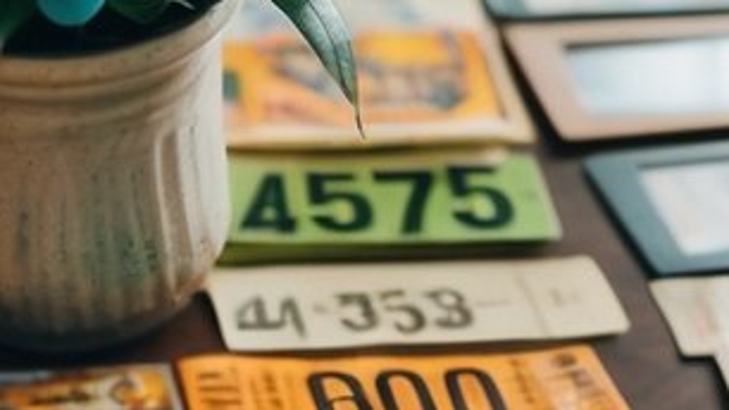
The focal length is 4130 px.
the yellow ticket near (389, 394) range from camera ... 1.26m
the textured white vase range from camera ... 1.25m
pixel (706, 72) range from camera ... 1.41m
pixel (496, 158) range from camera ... 1.37m
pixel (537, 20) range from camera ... 1.46m
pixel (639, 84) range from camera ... 1.41m
